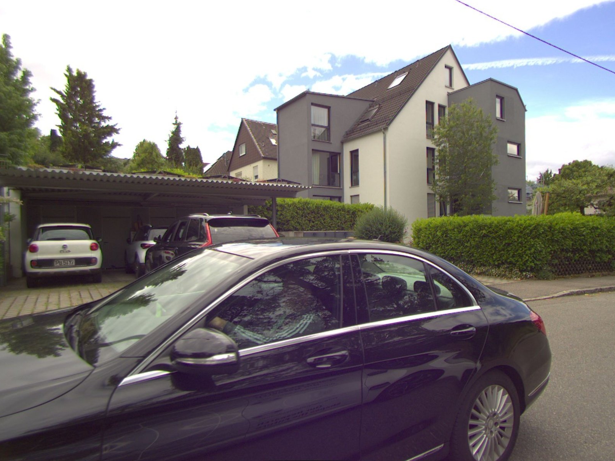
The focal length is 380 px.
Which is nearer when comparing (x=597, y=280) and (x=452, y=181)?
(x=597, y=280)

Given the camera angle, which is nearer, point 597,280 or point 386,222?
point 597,280

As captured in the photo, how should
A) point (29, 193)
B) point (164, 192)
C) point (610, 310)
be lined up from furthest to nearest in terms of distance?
point (164, 192), point (29, 193), point (610, 310)

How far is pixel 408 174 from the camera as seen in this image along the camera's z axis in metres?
23.5

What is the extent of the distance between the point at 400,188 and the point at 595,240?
1121 cm

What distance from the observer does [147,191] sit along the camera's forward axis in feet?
46.5

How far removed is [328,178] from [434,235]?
41.1 feet

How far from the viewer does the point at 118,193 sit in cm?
1446

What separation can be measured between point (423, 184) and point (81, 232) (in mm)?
19693

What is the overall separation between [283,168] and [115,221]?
13.2 meters

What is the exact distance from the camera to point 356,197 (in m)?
24.9

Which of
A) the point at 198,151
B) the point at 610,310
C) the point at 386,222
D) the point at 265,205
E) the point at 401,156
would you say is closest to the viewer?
the point at 610,310

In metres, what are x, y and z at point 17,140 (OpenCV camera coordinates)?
(-10.30, -3.07, 13.50)

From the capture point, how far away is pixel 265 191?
14.9 m

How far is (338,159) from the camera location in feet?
84.9

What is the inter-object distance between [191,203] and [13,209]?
22.1 ft

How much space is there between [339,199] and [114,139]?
17990 millimetres

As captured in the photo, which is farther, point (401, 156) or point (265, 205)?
point (401, 156)

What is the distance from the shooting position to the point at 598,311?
7.31 m

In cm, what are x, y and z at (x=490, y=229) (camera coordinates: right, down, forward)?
(589, -1, 1217)

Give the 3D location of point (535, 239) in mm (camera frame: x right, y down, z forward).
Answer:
(6951, 271, 11494)

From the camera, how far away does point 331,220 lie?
21082mm

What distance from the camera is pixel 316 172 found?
28.5m
